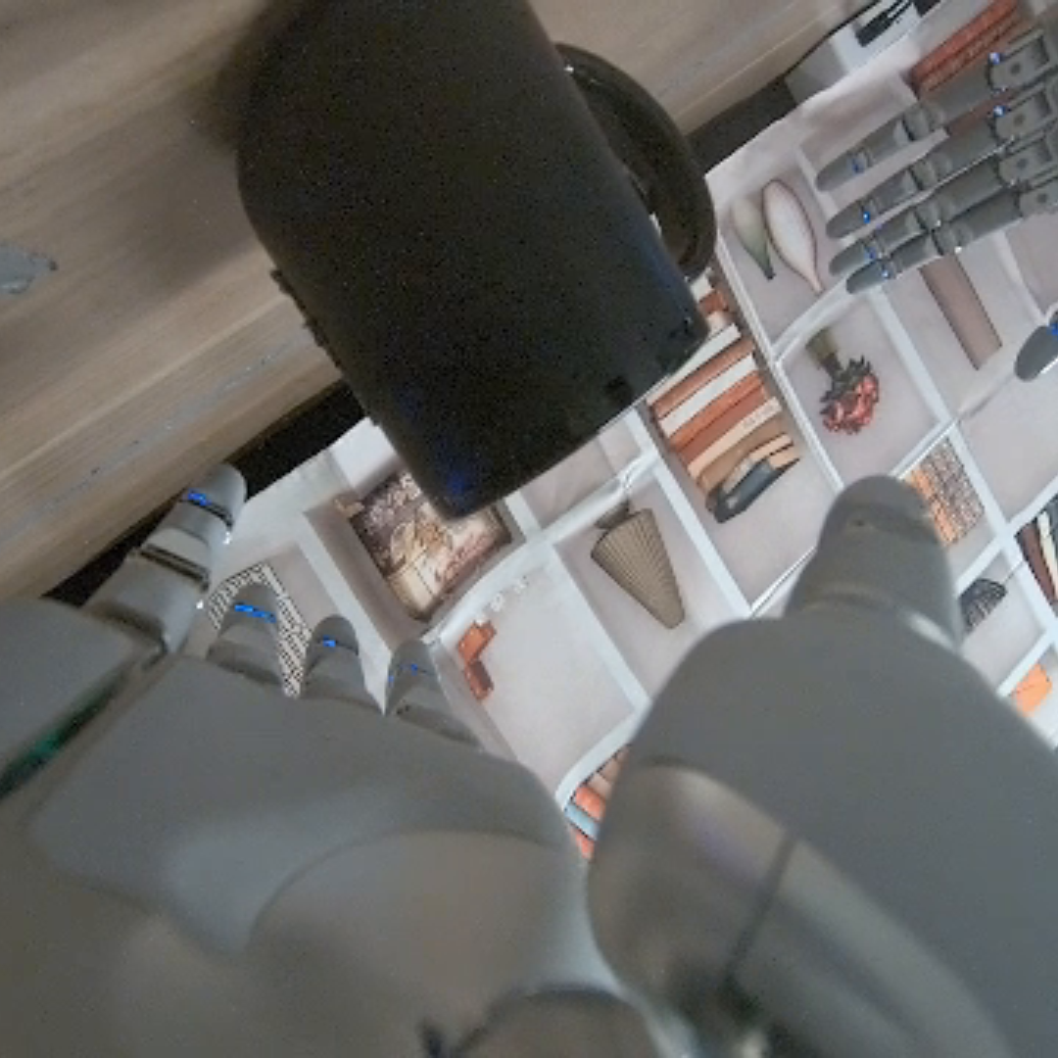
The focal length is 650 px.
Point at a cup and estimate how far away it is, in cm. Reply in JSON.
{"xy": [456, 251], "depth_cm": 14.8}
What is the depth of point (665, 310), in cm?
15.5
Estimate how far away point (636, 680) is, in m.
0.68
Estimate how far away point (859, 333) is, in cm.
75.4
